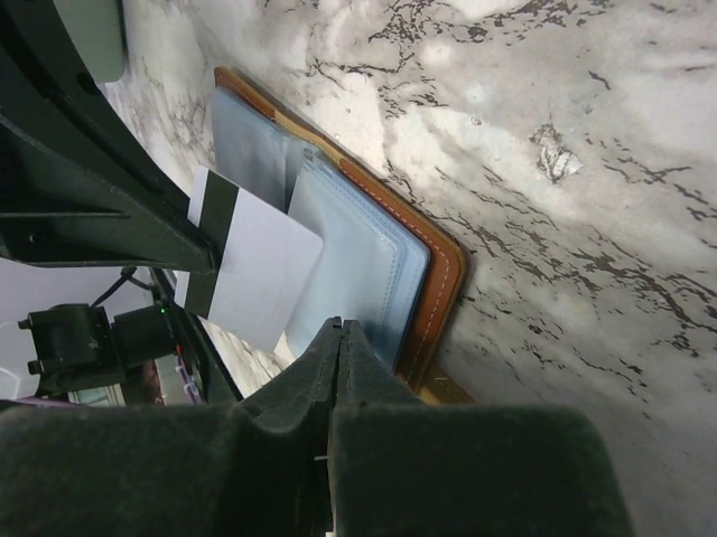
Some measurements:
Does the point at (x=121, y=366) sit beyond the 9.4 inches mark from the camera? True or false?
True
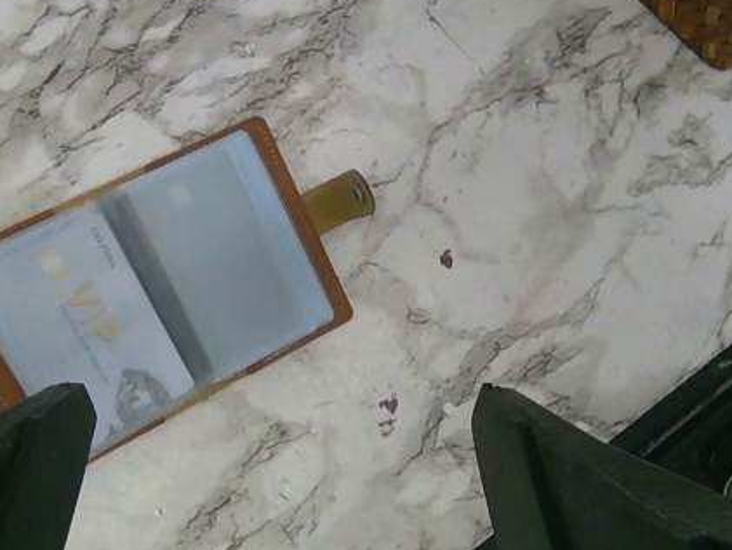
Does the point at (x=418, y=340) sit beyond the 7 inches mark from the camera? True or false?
True
